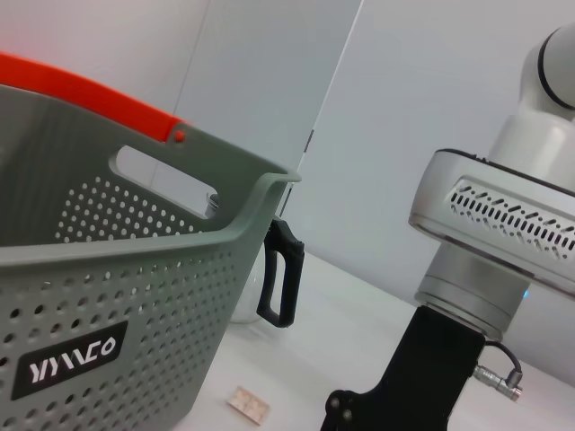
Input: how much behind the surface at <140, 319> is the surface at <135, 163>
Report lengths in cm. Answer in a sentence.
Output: The gap is 34.9 centimetres.
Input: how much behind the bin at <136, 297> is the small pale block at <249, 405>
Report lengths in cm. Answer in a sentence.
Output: The gap is 17.6 centimetres.
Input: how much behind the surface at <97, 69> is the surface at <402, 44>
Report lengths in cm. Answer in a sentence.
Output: The gap is 37.0 centimetres.
